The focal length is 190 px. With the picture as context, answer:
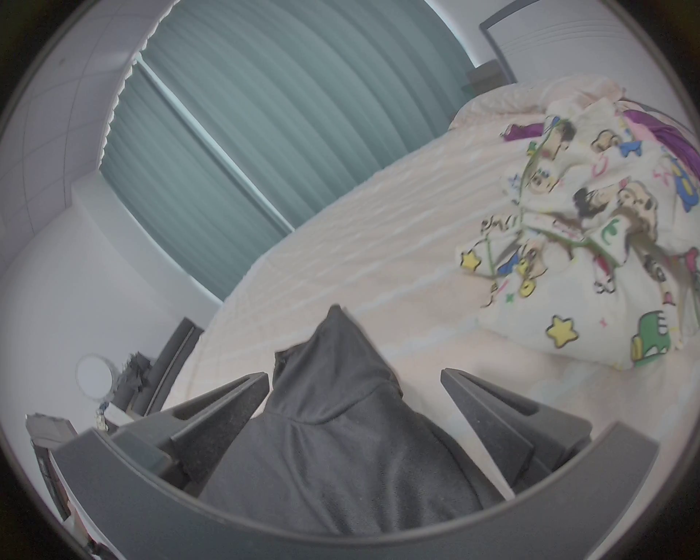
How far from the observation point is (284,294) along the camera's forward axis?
0.470 m

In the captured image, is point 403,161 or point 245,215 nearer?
point 403,161

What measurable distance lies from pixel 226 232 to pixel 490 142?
6.282 feet

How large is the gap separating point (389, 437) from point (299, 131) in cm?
146.9

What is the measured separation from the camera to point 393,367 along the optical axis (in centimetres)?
16.6

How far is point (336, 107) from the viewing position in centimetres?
92.3

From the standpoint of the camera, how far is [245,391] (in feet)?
0.226

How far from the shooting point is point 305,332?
295 millimetres

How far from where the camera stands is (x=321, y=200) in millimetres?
1334

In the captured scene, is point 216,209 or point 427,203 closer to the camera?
point 427,203

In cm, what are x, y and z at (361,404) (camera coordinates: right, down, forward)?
(1.0, 10.7, 14.6)

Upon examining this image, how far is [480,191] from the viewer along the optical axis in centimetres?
25.8

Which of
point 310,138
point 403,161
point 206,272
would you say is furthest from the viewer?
point 206,272

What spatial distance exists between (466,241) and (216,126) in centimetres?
171.8

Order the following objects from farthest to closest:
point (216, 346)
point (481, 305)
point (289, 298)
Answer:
point (216, 346) > point (289, 298) > point (481, 305)

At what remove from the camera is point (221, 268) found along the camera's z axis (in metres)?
1.827

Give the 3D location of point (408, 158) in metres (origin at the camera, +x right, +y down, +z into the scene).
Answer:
(0.261, -0.538, 0.731)

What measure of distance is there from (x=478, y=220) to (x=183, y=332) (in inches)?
100.87

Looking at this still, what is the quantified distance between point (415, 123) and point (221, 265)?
2.155 metres

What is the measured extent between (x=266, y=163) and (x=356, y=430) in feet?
5.032

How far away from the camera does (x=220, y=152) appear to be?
3.573ft

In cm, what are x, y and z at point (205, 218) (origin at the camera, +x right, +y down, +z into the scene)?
(-132.8, -56.9, 143.4)

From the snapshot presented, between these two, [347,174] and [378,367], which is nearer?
[378,367]
